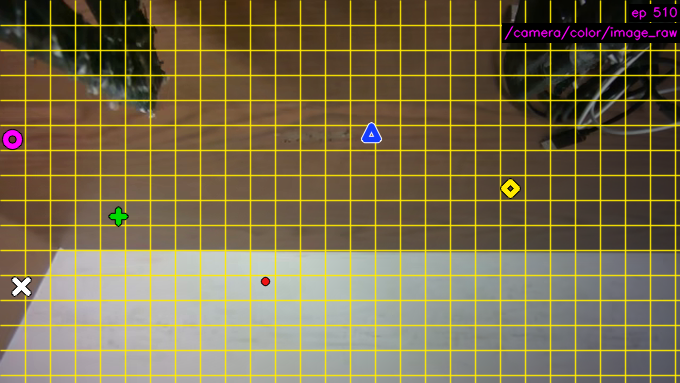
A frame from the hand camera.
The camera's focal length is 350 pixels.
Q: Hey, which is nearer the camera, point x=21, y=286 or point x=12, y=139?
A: Point x=12, y=139 sits closer.
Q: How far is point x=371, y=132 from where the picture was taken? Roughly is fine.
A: It's roughly 35 centimeters from the lens.
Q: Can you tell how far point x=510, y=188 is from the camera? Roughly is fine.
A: Estimated at 43 centimeters.
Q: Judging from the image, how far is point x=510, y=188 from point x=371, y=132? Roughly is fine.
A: Just about 21 centimeters.
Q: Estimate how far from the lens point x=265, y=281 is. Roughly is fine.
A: Close to 58 centimeters.
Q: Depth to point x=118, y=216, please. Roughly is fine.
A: It's about 52 centimeters away.
